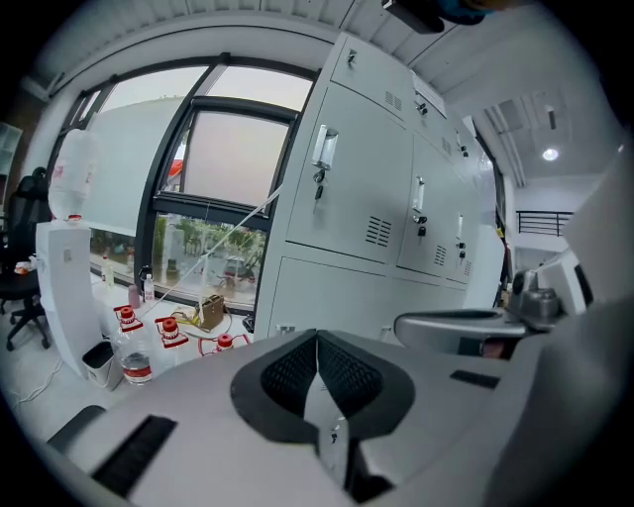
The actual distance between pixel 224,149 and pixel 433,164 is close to 1.238 m.
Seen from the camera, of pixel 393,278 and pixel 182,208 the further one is pixel 182,208.
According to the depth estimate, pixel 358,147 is 0.301 m from the camera.
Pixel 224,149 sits 0.844 m from the camera.
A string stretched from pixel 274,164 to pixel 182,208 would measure 0.692 m.
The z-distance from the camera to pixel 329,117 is 0.273 m.
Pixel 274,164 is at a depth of 0.946 m.
